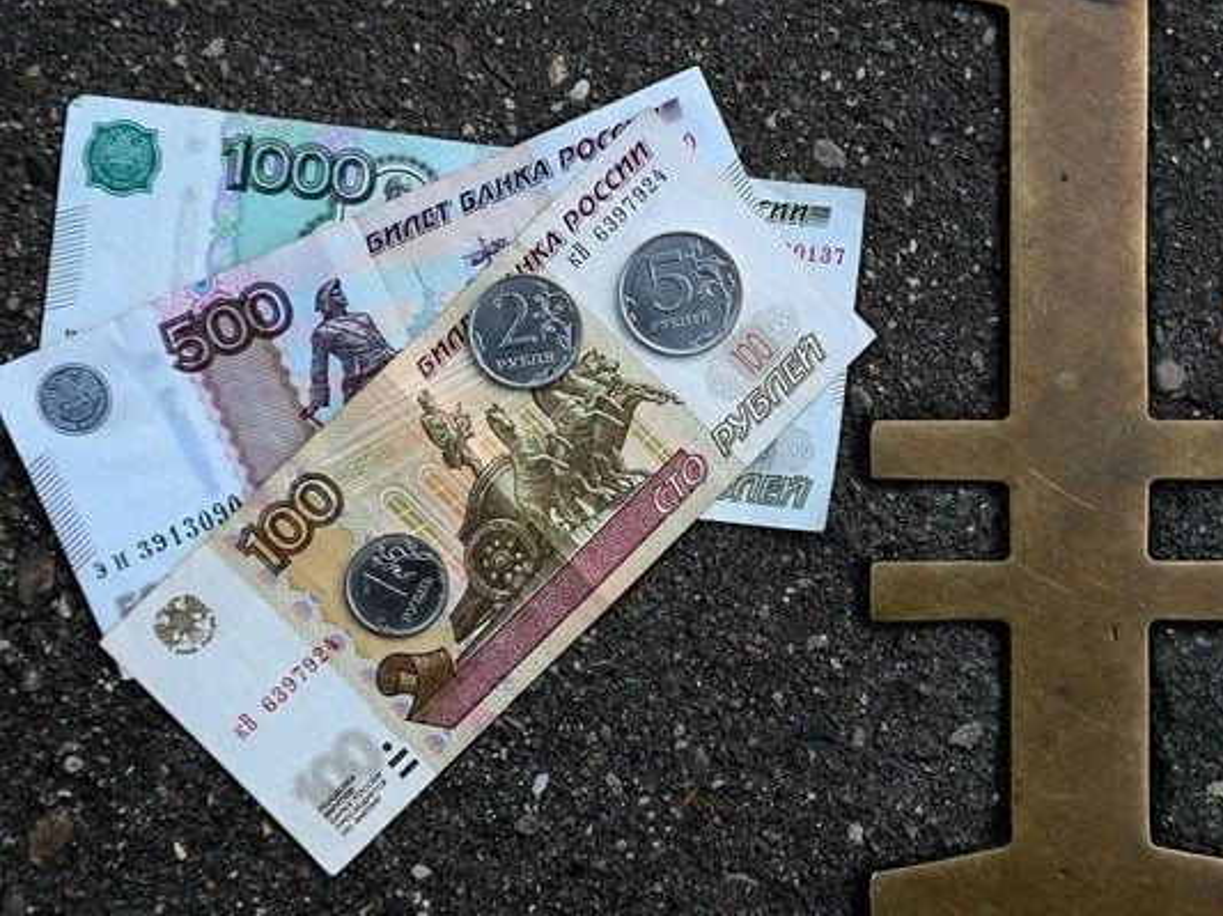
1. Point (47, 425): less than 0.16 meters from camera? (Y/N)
N
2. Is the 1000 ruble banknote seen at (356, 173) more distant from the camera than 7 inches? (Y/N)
Y
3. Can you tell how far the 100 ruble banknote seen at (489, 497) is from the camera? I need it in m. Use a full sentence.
The camera is separated from the 100 ruble banknote seen at (489, 497) by 0.419 meters.
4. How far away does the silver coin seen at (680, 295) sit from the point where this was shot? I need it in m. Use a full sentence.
The silver coin seen at (680, 295) sits 0.423 meters from the camera.
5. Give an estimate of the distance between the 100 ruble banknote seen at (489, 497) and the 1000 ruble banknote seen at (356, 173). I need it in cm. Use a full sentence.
distance from the 100 ruble banknote seen at (489, 497) to the 1000 ruble banknote seen at (356, 173) is roughly 7.0 centimeters
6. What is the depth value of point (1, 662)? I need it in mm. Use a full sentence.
Point (1, 662) has a depth from the camera of 409 millimeters.
